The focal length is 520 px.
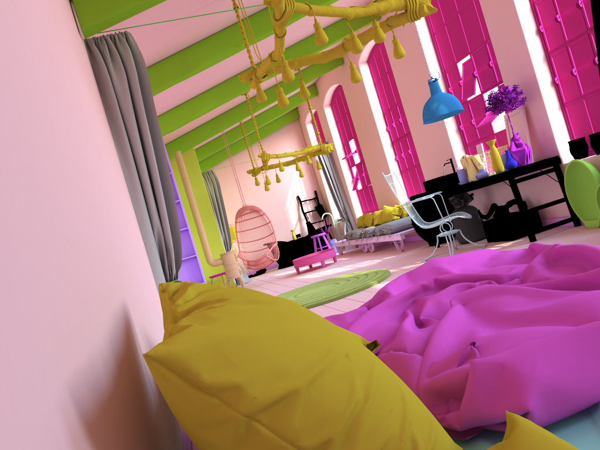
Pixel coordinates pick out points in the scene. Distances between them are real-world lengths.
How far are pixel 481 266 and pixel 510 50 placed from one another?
4196 millimetres

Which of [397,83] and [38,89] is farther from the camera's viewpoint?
[397,83]

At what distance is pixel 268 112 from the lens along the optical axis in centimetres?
1228

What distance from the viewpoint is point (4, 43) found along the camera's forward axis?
42.7 inches

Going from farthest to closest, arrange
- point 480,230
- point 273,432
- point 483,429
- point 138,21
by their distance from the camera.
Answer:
point 480,230
point 138,21
point 483,429
point 273,432

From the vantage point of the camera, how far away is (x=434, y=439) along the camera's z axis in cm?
105

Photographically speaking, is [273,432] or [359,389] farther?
[359,389]

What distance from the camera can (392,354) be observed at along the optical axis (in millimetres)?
1718

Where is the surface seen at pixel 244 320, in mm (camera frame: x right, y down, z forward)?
(-106, 172, 994)

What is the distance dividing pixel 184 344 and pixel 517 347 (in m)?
0.89

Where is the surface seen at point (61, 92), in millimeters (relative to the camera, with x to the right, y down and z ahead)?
(-803, -464, 1747)

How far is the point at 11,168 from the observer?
84 centimetres

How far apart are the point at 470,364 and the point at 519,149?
513 centimetres

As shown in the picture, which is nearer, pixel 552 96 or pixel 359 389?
pixel 359 389

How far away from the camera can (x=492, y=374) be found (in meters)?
1.27

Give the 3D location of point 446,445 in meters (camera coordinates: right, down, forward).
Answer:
(0.30, 0.44, 1.07)

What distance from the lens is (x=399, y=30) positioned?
8.23 m

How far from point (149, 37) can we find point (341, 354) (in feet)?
15.8

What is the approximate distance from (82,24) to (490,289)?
10.8ft

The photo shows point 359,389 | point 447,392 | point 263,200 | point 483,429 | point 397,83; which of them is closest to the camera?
point 359,389

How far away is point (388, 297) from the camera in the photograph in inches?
99.6

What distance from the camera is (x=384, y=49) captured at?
368 inches

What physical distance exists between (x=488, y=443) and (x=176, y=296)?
3.01ft
